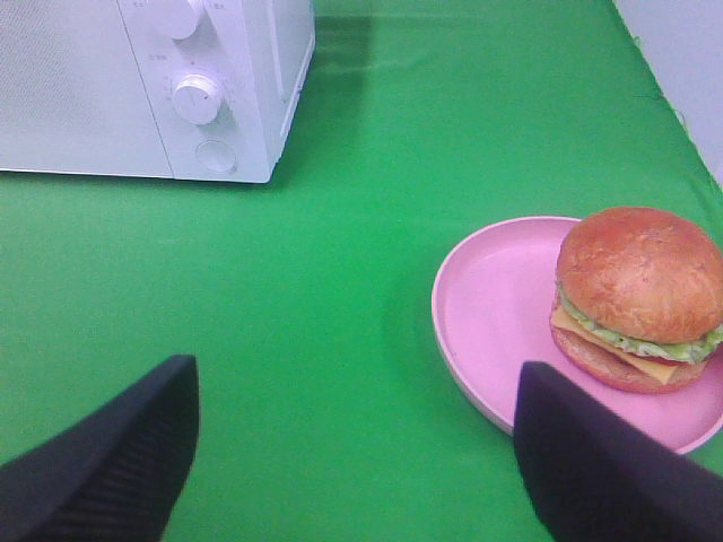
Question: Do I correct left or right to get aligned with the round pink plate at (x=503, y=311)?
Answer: right

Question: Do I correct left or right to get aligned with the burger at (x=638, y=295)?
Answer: right

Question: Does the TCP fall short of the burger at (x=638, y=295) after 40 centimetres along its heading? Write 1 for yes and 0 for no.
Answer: 0

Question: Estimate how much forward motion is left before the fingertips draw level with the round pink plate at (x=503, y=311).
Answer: around 28.7 centimetres

